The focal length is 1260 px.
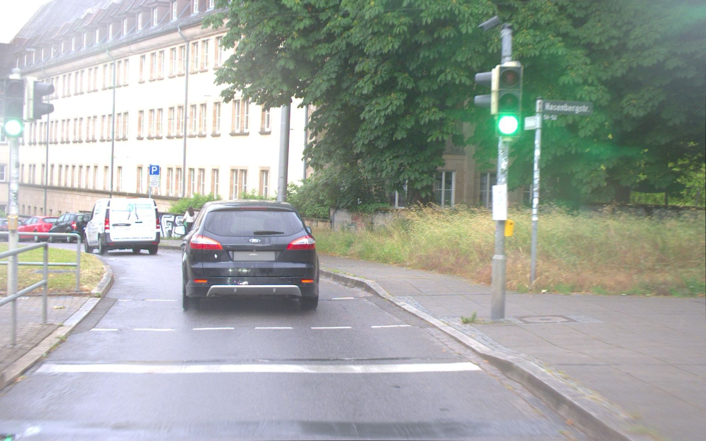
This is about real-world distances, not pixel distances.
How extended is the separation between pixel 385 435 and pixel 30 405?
2668 millimetres

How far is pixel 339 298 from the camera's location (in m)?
19.2

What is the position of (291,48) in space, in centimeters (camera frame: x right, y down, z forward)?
(-178, -500, 3780)

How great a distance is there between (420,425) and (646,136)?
2338 cm

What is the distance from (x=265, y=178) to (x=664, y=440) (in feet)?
200

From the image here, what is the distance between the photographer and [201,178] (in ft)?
255

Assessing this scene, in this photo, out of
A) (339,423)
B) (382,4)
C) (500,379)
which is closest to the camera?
(339,423)

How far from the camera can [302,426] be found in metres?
8.49

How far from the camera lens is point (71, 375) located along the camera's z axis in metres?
10.7

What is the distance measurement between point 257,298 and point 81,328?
92.2 inches

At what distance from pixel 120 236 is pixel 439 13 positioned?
50.3 feet

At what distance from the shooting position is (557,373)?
1016cm

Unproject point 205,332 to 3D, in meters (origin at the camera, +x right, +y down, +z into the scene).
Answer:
(-1.66, 1.33, 14.42)

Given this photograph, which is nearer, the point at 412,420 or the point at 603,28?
the point at 412,420

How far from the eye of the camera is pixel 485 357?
39.8ft

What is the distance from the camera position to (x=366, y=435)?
8237mm

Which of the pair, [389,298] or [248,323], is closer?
[248,323]

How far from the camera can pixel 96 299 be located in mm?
17990

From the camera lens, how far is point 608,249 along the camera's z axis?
20.4 metres

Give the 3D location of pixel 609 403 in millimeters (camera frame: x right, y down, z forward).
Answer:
(1776, 1278, 8638)

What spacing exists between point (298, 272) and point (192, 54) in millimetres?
65413

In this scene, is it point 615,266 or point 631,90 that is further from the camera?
point 631,90

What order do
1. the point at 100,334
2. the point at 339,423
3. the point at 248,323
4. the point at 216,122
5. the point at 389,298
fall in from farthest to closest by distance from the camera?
the point at 216,122 > the point at 389,298 > the point at 248,323 > the point at 100,334 > the point at 339,423
